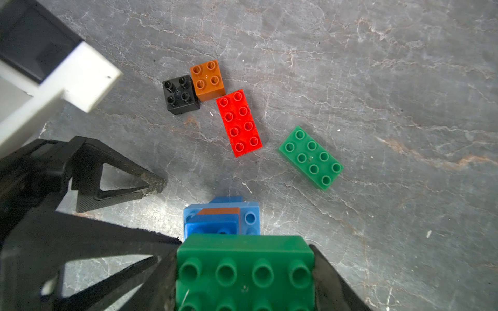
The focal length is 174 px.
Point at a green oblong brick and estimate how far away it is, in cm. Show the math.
Position in the image: (311, 157)
Endpoints: (287, 137), (334, 179)
Span in pixels = √((334 − 287)² + (179 − 137)²) = 63 px
Physical span ≈ 6.4 cm
Depth = focal length × physical span / span in pixels = 174 × 6.4 / 63 = 17.7 cm
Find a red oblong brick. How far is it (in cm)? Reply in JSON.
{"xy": [239, 122], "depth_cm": 18.8}
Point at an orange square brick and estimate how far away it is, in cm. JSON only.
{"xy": [207, 78], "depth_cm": 19.2}
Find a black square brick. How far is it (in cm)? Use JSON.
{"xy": [179, 93], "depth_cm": 19.4}
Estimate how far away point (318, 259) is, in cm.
8.0
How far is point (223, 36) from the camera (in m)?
0.21
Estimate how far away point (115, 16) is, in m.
0.22
